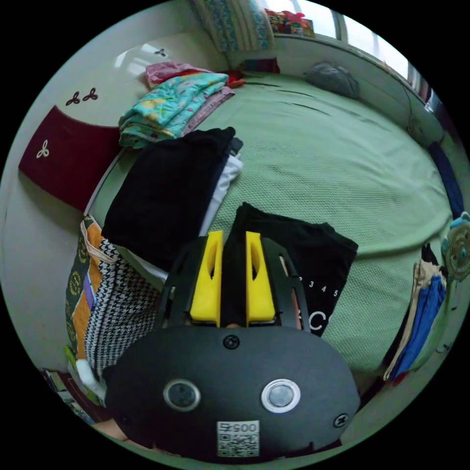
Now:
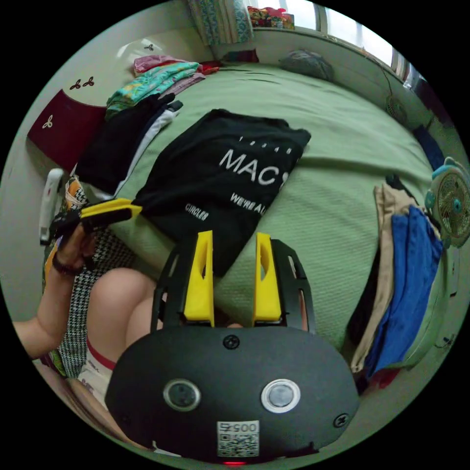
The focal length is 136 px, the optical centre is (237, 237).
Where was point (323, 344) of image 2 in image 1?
on the gripper
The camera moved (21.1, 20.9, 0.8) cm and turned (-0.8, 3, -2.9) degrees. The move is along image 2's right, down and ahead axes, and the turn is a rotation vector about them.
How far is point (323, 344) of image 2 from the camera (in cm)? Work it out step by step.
In image 1: it moves with the camera, so can't triangulate
Estimated depth ≈ 4.1 cm
